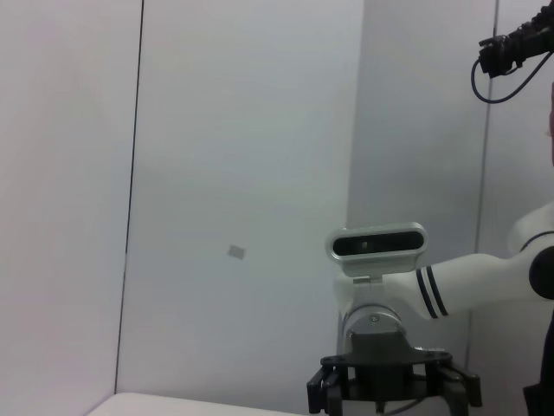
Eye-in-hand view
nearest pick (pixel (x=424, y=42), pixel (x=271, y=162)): pixel (x=271, y=162)
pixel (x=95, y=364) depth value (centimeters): 78.4
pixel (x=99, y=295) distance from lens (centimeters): 77.9
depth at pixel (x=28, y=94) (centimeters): 58.1
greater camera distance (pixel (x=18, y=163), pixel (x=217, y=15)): pixel (x=217, y=15)
